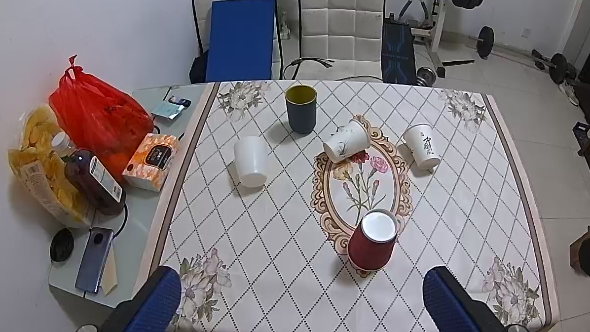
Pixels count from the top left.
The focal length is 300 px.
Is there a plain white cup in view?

yes

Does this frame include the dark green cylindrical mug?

yes

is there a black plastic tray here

no

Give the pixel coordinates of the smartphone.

column 93, row 261

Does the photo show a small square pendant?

no

